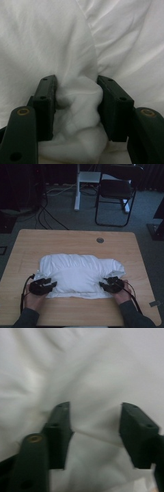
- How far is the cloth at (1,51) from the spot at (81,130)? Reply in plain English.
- The segment joining the cloth at (1,51) and the spot at (81,130) has a length of 3.8 inches.
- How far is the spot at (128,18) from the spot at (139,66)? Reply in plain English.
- The segment joining the spot at (128,18) and the spot at (139,66) has a length of 1.6 inches.
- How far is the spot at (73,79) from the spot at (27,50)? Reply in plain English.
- The segment joining the spot at (73,79) and the spot at (27,50) has a length of 2.0 inches.
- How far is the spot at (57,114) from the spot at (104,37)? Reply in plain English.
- The segment joining the spot at (57,114) and the spot at (104,37) has a length of 2.8 inches.
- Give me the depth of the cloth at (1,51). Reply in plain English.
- Relative to the camera, the cloth at (1,51) sits at a depth of 4.9 inches.
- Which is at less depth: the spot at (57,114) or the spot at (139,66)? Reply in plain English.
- Between the spot at (139,66) and the spot at (57,114), the nearer to the camera turns out to be the spot at (57,114).
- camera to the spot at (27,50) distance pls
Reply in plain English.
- The spot at (27,50) sits 4.8 inches from the camera.
